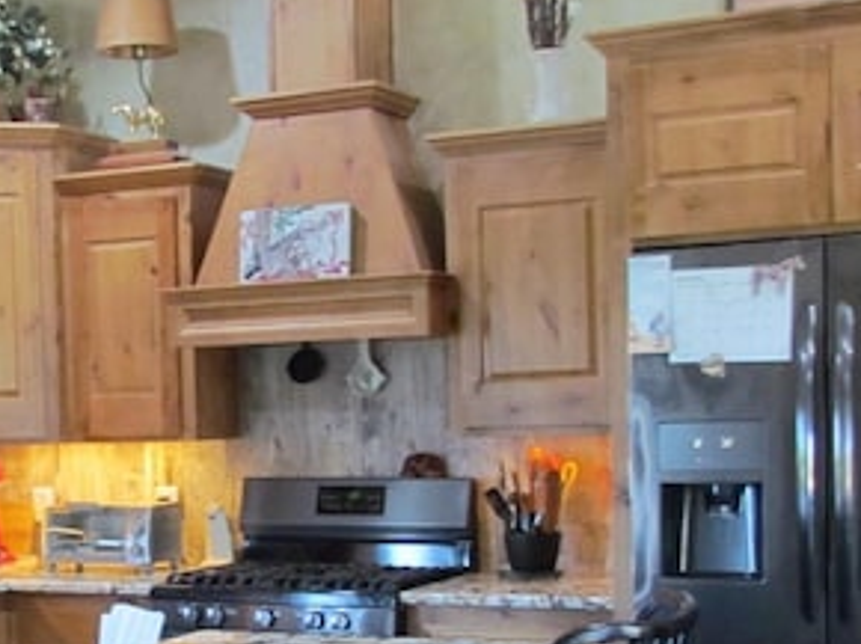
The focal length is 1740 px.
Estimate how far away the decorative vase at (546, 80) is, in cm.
474.2
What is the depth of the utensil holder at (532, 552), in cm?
497.7
